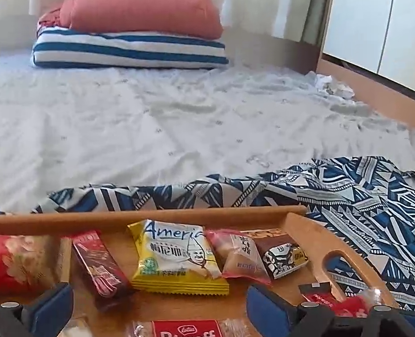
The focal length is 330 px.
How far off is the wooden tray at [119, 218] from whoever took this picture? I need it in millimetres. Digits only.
288
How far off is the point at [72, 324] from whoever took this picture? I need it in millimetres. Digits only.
181
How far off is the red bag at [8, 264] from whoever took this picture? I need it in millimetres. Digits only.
188
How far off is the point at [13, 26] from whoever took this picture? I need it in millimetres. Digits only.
1068
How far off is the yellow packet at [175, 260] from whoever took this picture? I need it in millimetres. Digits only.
253
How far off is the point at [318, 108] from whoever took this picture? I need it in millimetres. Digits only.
915
